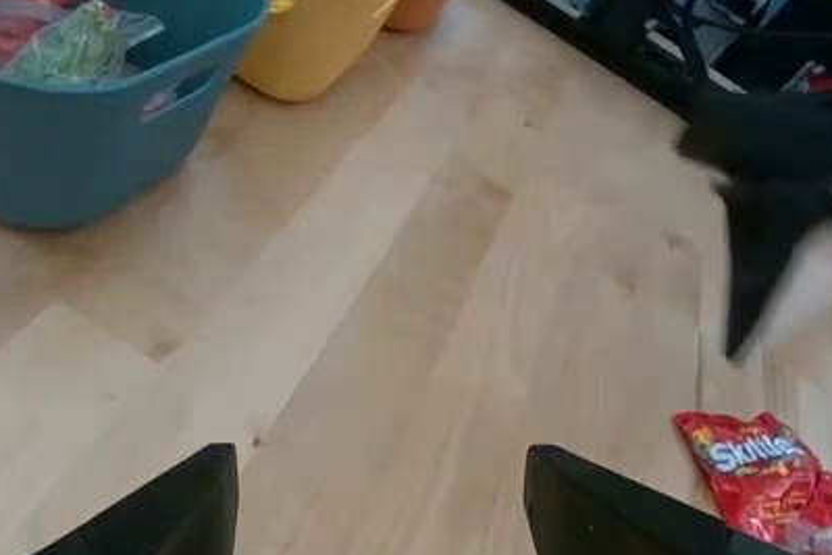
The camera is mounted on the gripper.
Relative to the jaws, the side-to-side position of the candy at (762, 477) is 20.2 centimeters right.
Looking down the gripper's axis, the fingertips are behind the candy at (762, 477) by 19.5 centimeters.
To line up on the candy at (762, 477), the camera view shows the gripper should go down.
